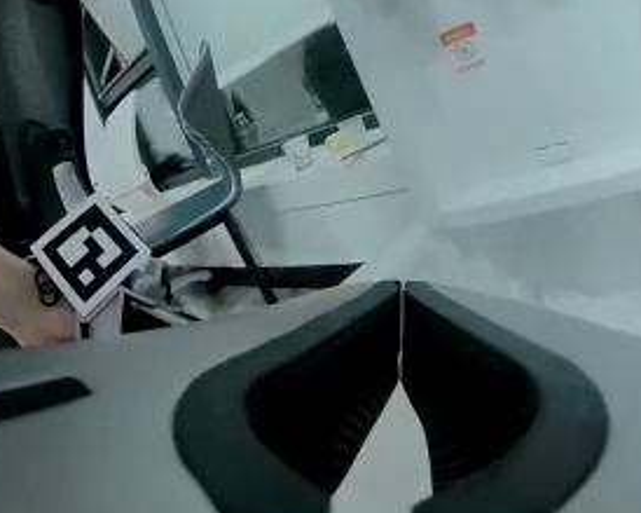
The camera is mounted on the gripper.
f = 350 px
Could you estimate how much farther the spot at pixel [429, 151] is from the camera than the spot at pixel [480, 17], in cm? Answer in a sentence. The front-to-back separation from the spot at pixel [480, 17] back to the spot at pixel [429, 151] is 9 centimetres.
Give the depth of the spot at pixel [157, 62] relative to the camera. Measure in cm. Answer in a sentence. Seen from the camera, the spot at pixel [157, 62] lies at a depth of 144 centimetres.
Please report the distance between the lens and the spot at pixel [295, 254]. Measure in cm. Answer in a sentence. In camera coordinates, the spot at pixel [295, 254] has a depth of 116 centimetres.
The spot at pixel [469, 181] further away than the spot at pixel [256, 186]? Write 1 for yes and 0 for no. 0
Checking: how far is the spot at pixel [246, 141] from my camera right now, in cm? Answer in a sentence. Looking through the camera, the spot at pixel [246, 141] is about 164 centimetres away.
